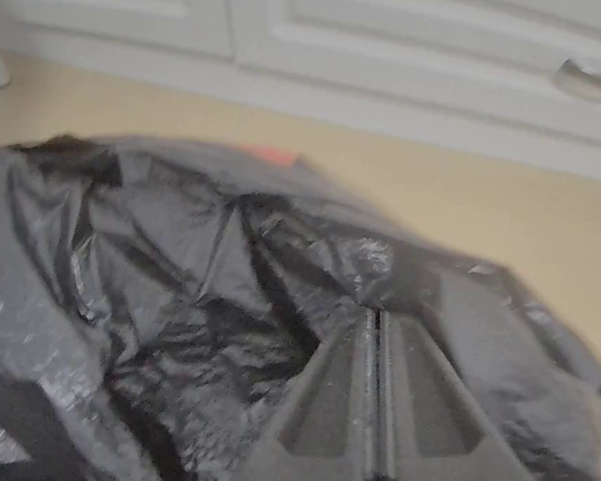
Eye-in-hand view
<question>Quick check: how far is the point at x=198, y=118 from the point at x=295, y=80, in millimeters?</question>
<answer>~143 millimetres</answer>
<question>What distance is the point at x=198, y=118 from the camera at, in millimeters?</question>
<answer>~454 millimetres</answer>
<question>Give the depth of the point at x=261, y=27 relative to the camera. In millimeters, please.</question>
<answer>~336 millimetres</answer>
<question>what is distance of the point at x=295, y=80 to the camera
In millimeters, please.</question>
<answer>~392 millimetres</answer>
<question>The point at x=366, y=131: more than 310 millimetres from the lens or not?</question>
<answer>yes</answer>
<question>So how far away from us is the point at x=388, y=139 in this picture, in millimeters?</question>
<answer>~431 millimetres</answer>
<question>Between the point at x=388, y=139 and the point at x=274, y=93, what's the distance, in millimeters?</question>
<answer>~152 millimetres</answer>
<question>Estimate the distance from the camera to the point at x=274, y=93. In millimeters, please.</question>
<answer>~421 millimetres</answer>
